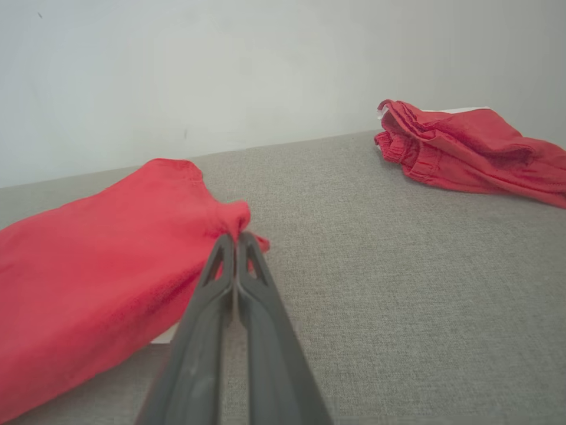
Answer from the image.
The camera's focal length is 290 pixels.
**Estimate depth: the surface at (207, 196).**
The depth is 30.2cm.

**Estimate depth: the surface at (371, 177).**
The depth is 31.8cm.

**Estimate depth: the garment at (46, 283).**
The depth is 19.9cm.

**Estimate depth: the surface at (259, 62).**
The depth is 51.6cm.

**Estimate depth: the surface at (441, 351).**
The depth is 17.1cm.

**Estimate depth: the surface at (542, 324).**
The depth is 18.0cm.

